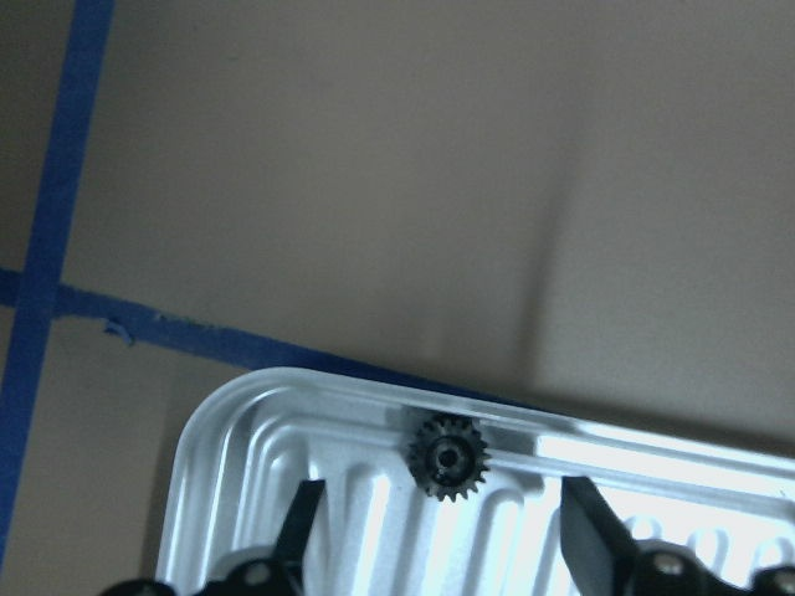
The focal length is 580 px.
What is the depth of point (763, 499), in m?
0.17
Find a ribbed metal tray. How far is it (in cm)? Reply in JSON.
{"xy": [280, 427], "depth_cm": 16.0}
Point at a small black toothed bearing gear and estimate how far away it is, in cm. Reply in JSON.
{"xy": [449, 456], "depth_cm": 15.6}
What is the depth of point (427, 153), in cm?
15.7
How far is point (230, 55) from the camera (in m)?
0.15
